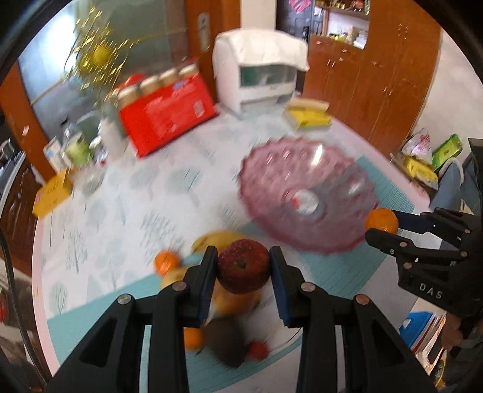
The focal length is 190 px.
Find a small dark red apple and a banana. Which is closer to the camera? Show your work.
Small dark red apple: at (244, 264), depth ~ 9.9 cm
Banana: at (220, 239), depth ~ 29.6 cm
Comparison: 9.9 < 29.6
Closer to the camera: small dark red apple
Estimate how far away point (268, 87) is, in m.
0.49
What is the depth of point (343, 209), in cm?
33.7
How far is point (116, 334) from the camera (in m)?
0.04
